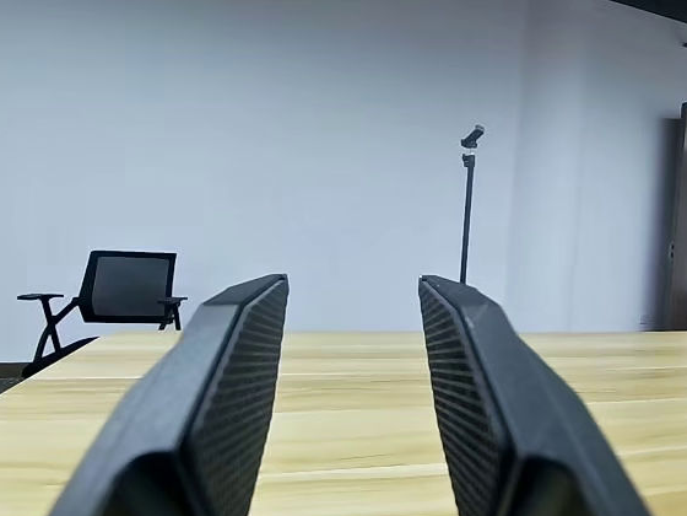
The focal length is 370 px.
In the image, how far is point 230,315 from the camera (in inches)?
2.88

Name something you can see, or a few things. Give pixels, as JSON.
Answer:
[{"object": "thin stand", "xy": [468, 209]}, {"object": "office chair", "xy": [122, 296]}]

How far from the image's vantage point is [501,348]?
0.063 m

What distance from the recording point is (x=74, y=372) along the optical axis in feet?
2.050

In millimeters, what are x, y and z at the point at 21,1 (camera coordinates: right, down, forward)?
(-1711, -1362, 2047)

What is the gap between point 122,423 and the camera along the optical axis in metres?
0.056

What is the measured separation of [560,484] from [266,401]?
55 mm

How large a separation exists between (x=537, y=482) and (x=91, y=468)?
0.061 metres

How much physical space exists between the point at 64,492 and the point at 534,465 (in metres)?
0.062

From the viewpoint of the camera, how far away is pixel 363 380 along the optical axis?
0.623m

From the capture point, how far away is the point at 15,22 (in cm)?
204.6

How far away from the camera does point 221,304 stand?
7.7 centimetres

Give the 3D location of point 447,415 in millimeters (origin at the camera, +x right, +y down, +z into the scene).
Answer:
(21, 32, 73)

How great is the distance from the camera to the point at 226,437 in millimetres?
63
